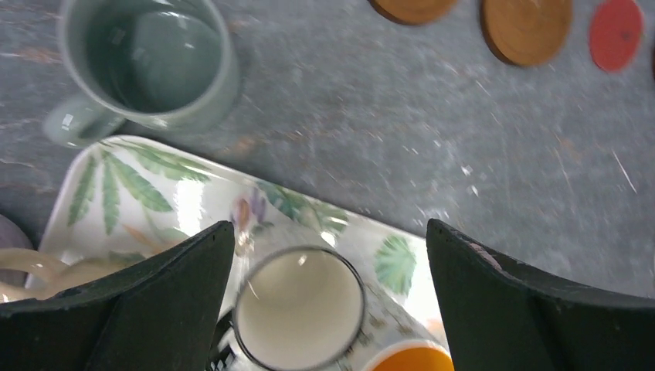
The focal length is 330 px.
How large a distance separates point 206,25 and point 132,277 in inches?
10.09

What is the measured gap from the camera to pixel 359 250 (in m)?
0.330

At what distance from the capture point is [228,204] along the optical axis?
0.966 ft

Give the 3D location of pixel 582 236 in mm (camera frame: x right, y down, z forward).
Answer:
(310, 62, 410)

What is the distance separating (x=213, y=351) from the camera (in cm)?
22.4

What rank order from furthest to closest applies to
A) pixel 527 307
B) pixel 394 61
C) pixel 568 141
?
pixel 568 141
pixel 394 61
pixel 527 307

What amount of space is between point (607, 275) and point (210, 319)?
1.667ft

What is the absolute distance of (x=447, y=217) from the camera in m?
0.358

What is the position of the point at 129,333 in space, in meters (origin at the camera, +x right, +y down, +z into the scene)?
(-0.045, 0.032, 0.073)

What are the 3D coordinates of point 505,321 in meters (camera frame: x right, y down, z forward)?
(0.042, 0.033, 0.081)

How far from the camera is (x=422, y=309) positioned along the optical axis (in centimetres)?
35.6

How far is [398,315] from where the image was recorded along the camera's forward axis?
25.0cm

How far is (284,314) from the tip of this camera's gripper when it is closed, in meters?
0.106

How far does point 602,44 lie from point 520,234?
24.1cm

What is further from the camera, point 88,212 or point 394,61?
point 394,61

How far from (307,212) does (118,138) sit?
0.165 meters

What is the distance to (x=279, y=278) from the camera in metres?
0.217

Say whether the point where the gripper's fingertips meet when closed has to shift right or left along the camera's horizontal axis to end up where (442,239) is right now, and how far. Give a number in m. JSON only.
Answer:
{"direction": "right", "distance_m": 0.044}

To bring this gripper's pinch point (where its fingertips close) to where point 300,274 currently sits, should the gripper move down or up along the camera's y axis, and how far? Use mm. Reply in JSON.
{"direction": "down", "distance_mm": 40}

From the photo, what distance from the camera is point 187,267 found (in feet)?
0.333

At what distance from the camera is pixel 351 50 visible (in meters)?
0.312

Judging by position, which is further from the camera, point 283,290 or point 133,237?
point 133,237

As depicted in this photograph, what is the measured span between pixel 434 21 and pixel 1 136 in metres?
0.383

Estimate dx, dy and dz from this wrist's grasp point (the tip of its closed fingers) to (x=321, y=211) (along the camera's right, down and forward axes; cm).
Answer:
(-0.9, 0.4, 16.6)

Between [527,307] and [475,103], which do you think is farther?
[475,103]

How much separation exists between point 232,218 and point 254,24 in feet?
0.560

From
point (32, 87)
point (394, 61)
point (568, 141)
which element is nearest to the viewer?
point (32, 87)
